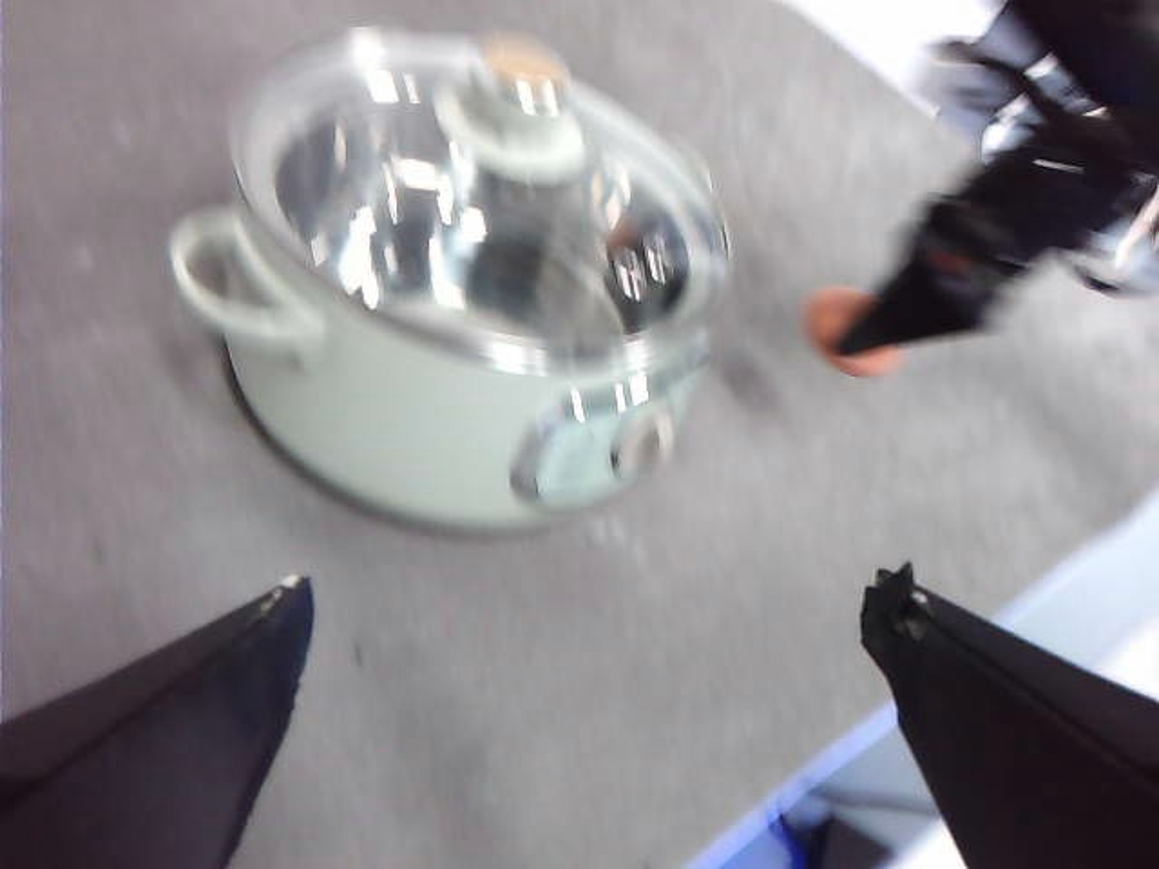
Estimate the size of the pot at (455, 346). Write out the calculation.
Physical size ≈ 22.0 cm
Opposite edges: (234, 176), (691, 386)
Apparent size = sqrt((691 - 234)^2 + (386 - 176)^2) = 503 px
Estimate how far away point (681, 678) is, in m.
0.41
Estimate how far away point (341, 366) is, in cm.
33.9
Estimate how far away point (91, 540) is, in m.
0.37
